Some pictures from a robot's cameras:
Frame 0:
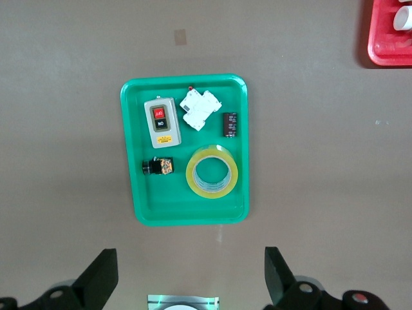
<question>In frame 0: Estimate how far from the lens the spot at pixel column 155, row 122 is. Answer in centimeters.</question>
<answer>50.2 centimetres</answer>
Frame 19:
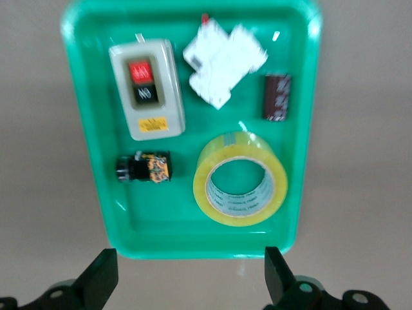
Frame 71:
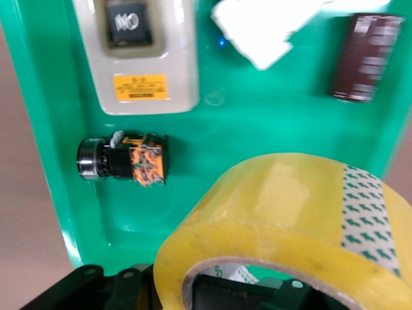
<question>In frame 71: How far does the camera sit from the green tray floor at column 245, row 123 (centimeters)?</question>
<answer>20.2 centimetres</answer>
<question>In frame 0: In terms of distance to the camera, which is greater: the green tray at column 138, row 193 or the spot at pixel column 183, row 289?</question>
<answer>The spot at pixel column 183, row 289</answer>
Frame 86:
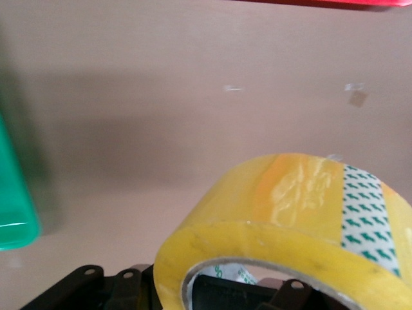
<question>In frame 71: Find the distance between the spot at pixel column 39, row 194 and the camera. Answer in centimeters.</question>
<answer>24.2 centimetres</answer>
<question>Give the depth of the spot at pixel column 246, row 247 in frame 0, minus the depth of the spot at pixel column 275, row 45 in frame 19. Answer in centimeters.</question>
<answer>35.4 centimetres</answer>
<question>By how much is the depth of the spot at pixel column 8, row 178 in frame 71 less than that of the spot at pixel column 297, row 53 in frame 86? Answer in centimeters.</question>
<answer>13.5 centimetres</answer>
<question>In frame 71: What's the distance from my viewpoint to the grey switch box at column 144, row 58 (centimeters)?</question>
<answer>13.3 centimetres</answer>
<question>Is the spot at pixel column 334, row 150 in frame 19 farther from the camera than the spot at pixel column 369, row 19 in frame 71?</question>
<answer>Yes</answer>
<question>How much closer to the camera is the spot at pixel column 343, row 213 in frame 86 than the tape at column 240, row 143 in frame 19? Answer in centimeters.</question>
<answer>20.4 centimetres</answer>
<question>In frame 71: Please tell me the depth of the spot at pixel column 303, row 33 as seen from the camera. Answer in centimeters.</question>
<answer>17.0 centimetres</answer>
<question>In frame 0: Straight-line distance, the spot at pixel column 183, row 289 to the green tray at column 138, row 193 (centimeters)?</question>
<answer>30.0 centimetres</answer>
